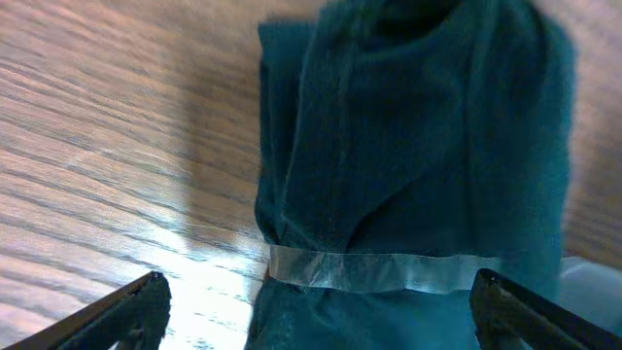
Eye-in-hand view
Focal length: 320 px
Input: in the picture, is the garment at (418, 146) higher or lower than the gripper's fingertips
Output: higher
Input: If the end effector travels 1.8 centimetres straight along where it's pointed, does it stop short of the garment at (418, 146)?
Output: yes
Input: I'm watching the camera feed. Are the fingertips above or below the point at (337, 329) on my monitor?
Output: above
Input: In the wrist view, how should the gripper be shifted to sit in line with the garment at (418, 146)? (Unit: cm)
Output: 3.9 centimetres right; 3.1 centimetres up
